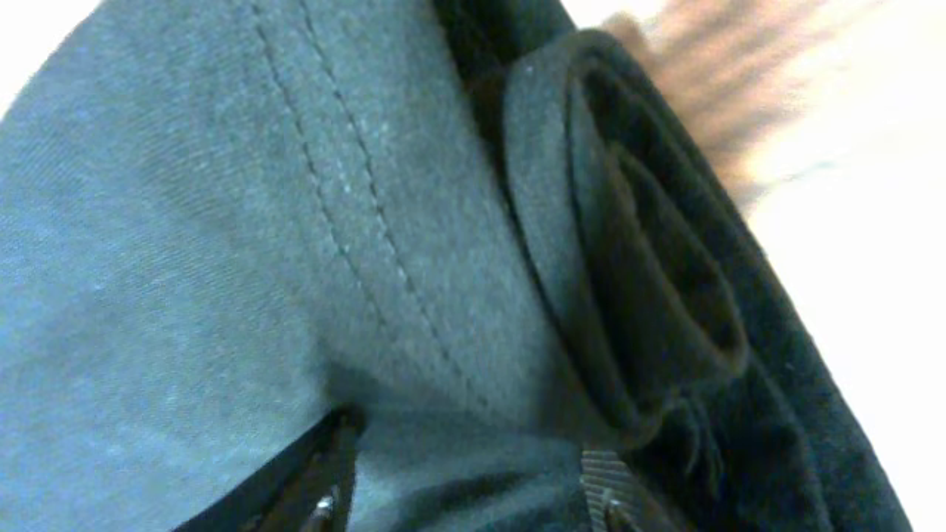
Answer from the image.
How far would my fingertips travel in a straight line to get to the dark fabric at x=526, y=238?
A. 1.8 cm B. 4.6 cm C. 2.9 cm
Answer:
B
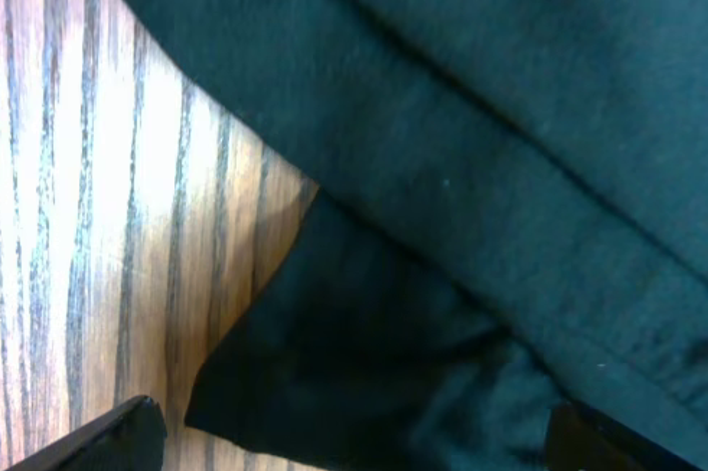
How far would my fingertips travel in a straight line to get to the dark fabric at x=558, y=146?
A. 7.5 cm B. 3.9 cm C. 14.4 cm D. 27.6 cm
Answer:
A
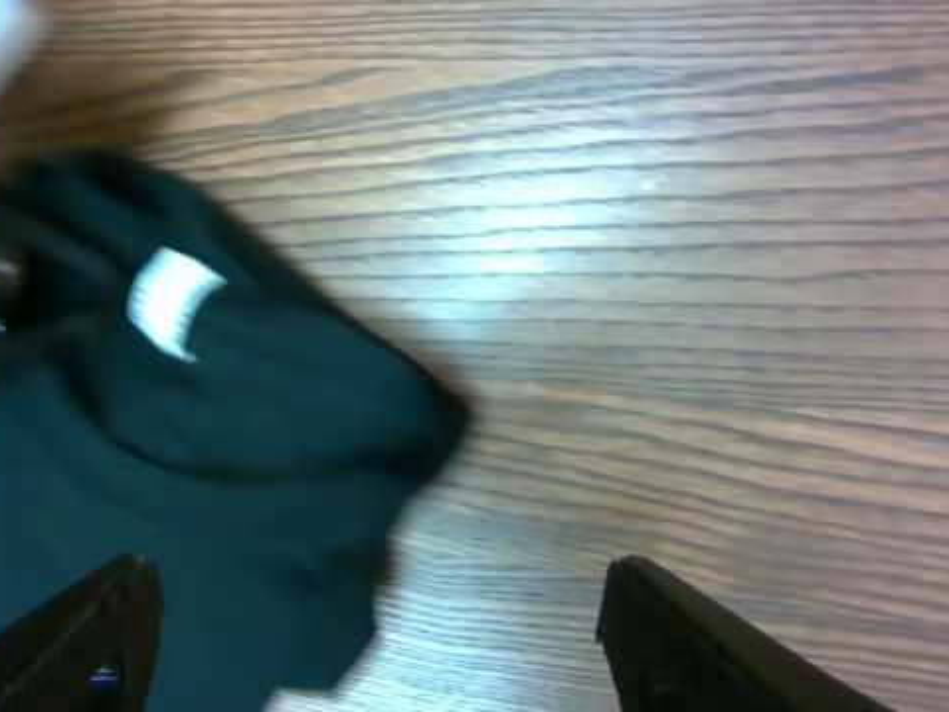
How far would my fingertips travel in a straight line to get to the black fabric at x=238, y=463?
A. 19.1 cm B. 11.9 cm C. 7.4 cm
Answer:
A
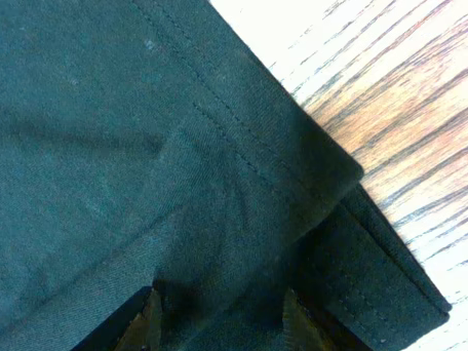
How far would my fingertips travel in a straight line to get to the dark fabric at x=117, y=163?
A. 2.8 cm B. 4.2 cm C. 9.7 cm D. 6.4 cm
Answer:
D
